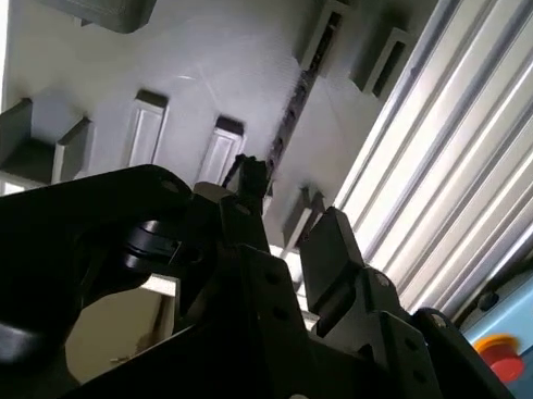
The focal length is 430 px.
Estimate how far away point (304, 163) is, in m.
0.27
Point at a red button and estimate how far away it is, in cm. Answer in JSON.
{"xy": [499, 357], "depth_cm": 30.5}
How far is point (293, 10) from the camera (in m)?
0.23
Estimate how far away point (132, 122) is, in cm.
24.7
